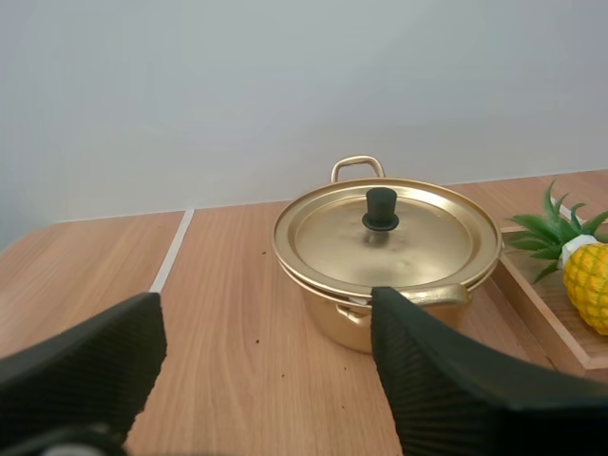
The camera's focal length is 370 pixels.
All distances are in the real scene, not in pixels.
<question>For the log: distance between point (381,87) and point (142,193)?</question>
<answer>33.3 cm</answer>
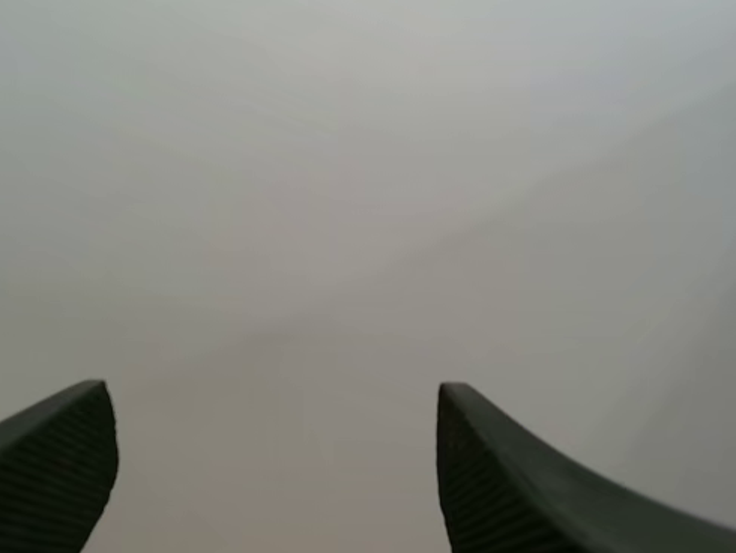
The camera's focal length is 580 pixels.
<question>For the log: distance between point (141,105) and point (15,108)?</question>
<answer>9.4 cm</answer>
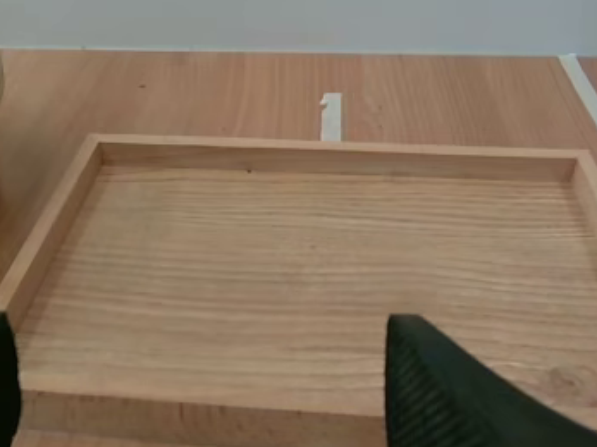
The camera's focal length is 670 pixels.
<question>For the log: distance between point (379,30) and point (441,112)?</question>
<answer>9.1 cm</answer>
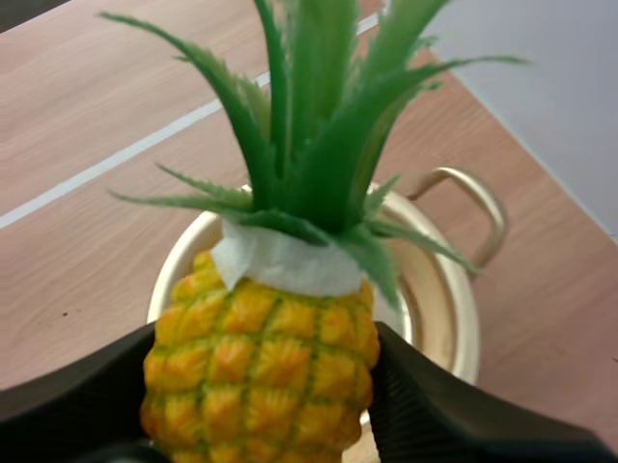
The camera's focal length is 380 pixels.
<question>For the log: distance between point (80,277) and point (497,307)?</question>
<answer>30.7 cm</answer>
